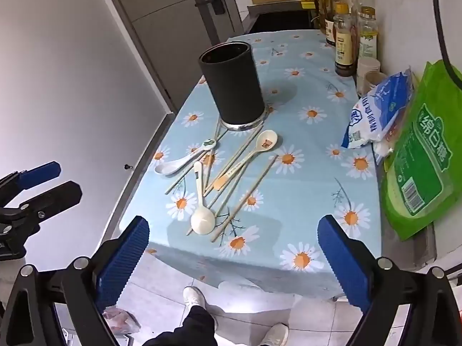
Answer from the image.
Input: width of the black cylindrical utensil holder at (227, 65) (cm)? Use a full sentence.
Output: Measured across, the black cylindrical utensil holder at (227, 65) comes to 9.7 centimetres.
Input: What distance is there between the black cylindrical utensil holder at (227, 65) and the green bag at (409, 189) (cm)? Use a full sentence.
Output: distance from the black cylindrical utensil holder at (227, 65) to the green bag at (409, 189) is roughly 34.8 centimetres
